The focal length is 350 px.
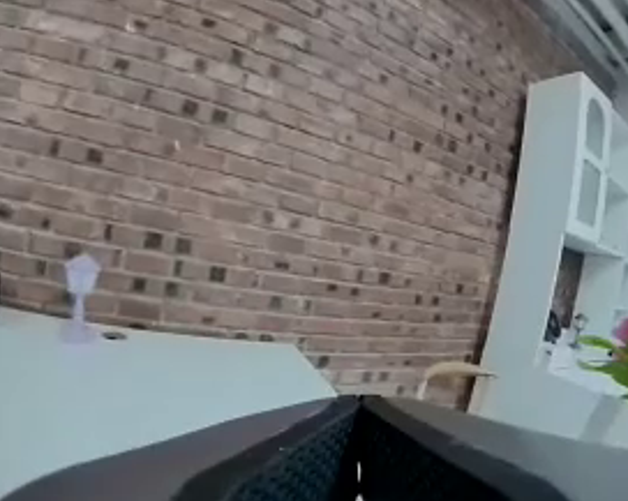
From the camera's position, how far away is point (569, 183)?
108.2 centimetres

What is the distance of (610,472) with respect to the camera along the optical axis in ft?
0.171

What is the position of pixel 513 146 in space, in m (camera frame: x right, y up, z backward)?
(0.889, 0.458, -1.357)

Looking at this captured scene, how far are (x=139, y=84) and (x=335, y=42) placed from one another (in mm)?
595

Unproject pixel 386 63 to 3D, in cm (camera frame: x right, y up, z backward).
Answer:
(23.8, 63.4, -105.9)

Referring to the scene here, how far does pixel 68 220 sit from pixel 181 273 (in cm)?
31.6

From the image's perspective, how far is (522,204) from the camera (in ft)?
4.141

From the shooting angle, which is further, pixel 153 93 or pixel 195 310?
pixel 195 310

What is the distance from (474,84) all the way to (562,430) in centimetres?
136.0

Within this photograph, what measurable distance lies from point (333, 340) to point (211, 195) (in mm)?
589

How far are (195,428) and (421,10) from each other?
143.5 centimetres

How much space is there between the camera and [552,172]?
115.0 cm

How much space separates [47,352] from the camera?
61.3cm

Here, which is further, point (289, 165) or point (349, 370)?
point (349, 370)

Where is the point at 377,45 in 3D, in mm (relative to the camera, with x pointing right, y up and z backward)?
(203, 690, -1035)

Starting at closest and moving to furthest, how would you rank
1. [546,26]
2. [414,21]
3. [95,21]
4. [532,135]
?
1. [95,21]
2. [414,21]
3. [532,135]
4. [546,26]

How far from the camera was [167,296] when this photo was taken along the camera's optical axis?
903mm

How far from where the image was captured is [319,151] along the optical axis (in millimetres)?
1013

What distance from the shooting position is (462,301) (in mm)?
1334

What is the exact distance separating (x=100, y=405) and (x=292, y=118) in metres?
0.829

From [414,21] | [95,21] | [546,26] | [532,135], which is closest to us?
[95,21]

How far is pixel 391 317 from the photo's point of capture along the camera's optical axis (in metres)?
1.197

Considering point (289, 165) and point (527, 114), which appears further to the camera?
point (527, 114)
